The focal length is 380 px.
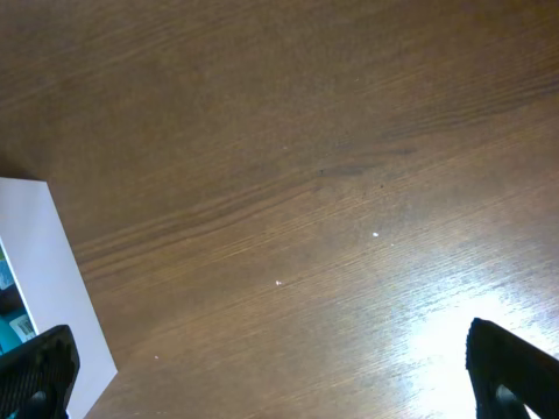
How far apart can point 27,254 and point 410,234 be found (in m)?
0.325

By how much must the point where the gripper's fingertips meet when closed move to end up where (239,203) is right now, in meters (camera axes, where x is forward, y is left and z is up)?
(0.255, 0.032, 0.040)

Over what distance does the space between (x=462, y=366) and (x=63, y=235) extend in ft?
1.301

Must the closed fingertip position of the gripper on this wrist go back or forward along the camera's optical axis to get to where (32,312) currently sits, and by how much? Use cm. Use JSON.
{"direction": "forward", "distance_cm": 15.4}

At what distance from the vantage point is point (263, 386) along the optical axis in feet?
1.172

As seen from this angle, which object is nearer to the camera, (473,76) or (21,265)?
(21,265)

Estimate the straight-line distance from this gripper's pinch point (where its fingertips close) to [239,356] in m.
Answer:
0.282

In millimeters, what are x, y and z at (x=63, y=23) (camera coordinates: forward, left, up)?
(332, 198, 170)

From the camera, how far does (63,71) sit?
0.333 meters

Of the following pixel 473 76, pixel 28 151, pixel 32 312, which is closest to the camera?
pixel 32 312

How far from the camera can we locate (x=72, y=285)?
0.317 meters

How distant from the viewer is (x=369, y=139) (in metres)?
0.360

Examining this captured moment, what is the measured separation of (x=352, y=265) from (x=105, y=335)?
24.0cm

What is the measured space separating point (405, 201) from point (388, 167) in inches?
1.46

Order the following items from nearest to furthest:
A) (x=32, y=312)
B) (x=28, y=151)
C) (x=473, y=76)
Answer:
(x=32, y=312) → (x=28, y=151) → (x=473, y=76)

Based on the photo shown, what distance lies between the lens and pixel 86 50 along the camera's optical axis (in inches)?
13.15

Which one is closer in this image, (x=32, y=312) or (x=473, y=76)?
(x=32, y=312)

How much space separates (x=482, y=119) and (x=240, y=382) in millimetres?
340

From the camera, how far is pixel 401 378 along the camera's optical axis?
1.211 ft

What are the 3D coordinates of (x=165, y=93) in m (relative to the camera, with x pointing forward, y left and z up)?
(0.342, 0.105, 0.107)

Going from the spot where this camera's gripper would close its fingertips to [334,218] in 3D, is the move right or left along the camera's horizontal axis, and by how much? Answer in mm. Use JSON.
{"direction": "right", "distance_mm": 57}

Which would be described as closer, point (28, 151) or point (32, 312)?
point (32, 312)

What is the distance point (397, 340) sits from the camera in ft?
1.206

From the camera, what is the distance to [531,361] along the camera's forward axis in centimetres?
7.5

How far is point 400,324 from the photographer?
0.367 m

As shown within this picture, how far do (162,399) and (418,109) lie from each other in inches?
14.36

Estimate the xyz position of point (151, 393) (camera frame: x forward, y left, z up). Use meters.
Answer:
(0.348, 0.120, -0.174)
